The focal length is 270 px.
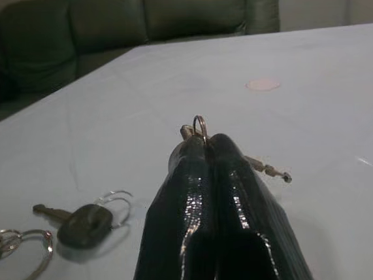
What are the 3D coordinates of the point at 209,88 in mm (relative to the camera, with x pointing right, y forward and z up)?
(35, 396, 78)

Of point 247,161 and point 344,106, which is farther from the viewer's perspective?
point 344,106

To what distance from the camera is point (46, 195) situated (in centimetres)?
22.4

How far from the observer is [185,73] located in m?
0.49

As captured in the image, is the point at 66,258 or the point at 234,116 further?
the point at 234,116

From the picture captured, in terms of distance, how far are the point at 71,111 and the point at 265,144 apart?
29.7 cm

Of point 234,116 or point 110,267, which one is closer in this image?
point 110,267

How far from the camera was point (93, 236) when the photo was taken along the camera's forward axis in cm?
17.3

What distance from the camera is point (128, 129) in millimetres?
313

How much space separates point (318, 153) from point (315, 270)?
0.355ft

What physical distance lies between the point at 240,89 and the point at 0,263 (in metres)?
0.32

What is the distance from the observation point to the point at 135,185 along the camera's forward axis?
0.22m

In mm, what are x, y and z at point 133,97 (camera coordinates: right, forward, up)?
(-83, 411, 66)

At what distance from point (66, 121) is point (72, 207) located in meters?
0.20

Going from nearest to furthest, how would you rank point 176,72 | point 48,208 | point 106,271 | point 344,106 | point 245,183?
point 245,183 → point 106,271 → point 48,208 → point 344,106 → point 176,72

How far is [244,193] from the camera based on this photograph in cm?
6.4

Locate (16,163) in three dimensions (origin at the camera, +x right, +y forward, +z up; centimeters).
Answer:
(-18.1, 28.1, -2.5)

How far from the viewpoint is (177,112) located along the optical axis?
0.34 m

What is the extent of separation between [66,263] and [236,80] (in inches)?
13.16

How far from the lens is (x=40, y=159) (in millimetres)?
280

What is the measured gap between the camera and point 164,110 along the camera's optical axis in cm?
34.8

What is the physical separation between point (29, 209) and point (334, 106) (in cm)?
30.7

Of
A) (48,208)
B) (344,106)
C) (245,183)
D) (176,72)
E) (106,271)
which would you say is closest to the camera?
(245,183)
